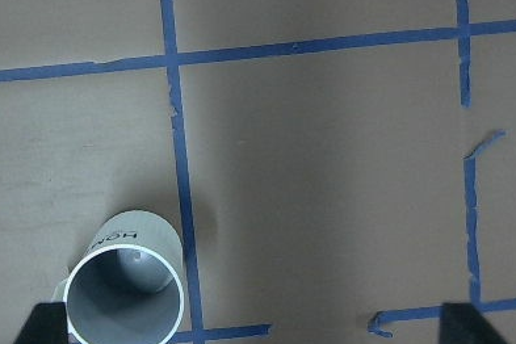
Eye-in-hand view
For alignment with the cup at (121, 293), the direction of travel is left.
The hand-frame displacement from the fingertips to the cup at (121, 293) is 8.3 cm left, 14.5 cm down and 33.8 cm forward.
